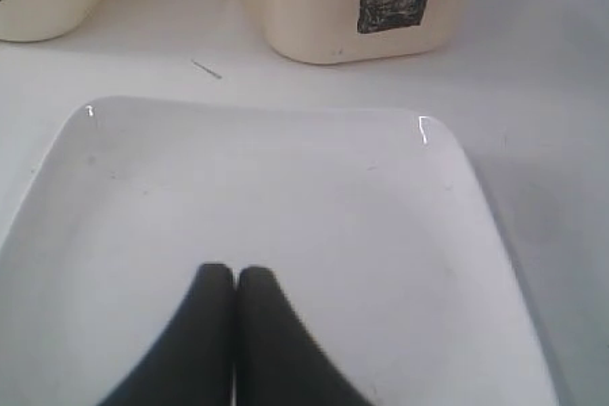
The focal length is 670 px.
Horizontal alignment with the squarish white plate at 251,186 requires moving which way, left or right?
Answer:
Right.
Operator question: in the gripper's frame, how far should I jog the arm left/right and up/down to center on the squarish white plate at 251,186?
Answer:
Right 1.3 cm, down 9.7 cm.
